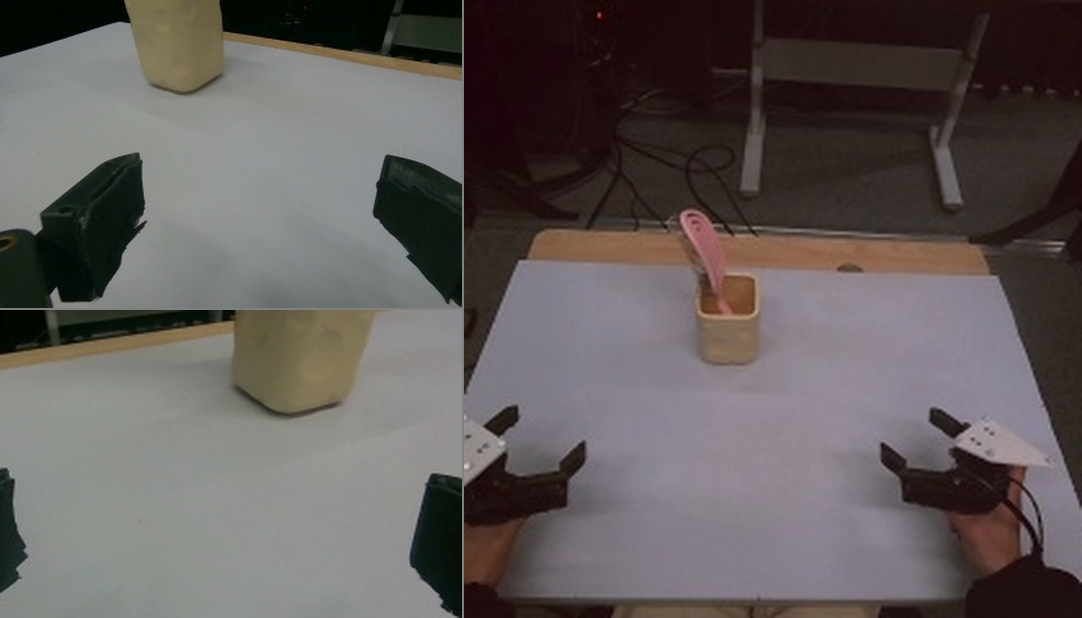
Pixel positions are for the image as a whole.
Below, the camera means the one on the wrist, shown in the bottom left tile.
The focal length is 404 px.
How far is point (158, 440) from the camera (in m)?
0.290
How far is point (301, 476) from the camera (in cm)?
25.9
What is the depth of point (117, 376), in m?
0.379
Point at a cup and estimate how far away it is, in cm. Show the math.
Location: (305, 327)
Edge pixels: (234, 324), (369, 336)
Span in pixels = √((369 - 234)² + (336 - 324)²) = 136 px
Physical span ≈ 10.0 cm
Distance from the camera = focal length · physical span / span in pixels = 404 · 10.0 / 136 = 29.7 cm
